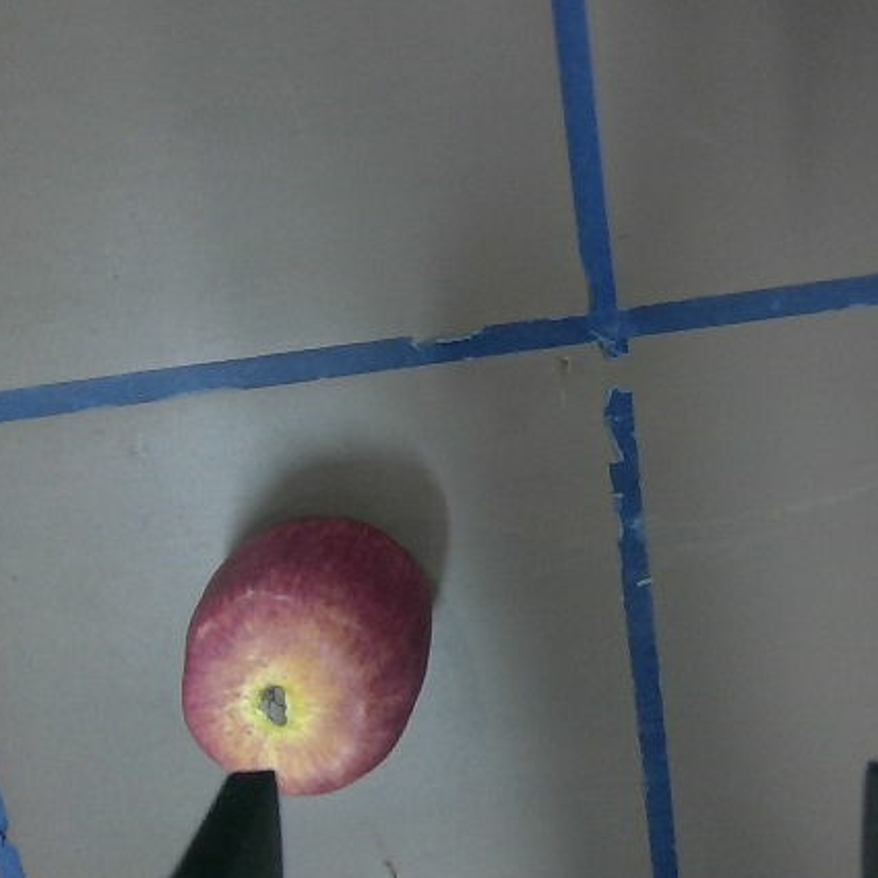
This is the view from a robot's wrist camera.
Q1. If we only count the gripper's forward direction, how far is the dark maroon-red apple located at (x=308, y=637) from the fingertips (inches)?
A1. 4.1

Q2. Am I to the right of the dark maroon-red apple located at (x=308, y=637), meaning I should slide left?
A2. Yes

